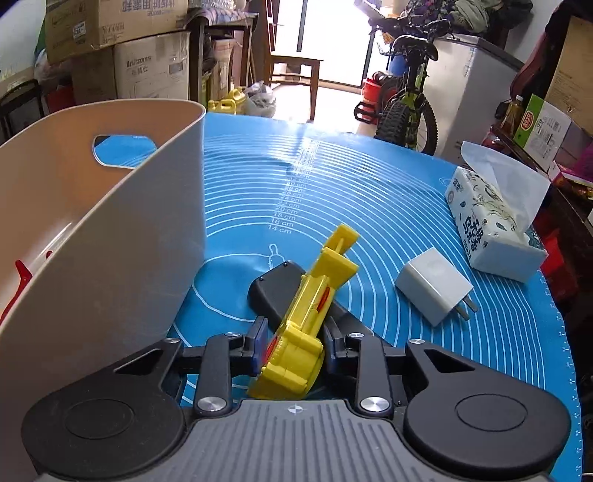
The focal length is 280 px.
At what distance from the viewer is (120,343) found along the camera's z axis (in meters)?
0.103

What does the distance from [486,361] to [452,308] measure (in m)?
0.063

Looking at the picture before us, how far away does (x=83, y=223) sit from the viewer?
0.212 ft

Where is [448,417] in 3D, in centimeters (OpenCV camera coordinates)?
(3.4, 3.5, 4.7)

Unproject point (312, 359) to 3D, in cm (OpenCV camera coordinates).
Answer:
(0.8, 4.2, 11.5)

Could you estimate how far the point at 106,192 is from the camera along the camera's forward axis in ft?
0.682

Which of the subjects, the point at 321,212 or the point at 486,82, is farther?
the point at 486,82

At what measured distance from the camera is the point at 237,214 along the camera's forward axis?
256mm

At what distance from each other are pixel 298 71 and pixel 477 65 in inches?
65.12

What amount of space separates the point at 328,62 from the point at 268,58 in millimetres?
1345

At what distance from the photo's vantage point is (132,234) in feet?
0.312

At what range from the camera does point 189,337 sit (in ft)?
0.557

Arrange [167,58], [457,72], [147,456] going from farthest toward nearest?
1. [457,72]
2. [167,58]
3. [147,456]

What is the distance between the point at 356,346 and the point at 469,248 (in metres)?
0.223

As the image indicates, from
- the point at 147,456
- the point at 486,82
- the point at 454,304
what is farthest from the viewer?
the point at 486,82

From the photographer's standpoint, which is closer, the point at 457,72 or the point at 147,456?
the point at 147,456

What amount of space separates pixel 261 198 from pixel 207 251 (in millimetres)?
88

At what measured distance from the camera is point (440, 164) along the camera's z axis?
15.93 inches

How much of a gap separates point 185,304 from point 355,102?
2.604 m

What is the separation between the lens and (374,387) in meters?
0.064

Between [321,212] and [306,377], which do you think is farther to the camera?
[321,212]

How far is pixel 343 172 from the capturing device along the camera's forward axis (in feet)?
1.087

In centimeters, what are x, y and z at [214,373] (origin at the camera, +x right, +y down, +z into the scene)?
(-2.2, 3.1, 7.1)
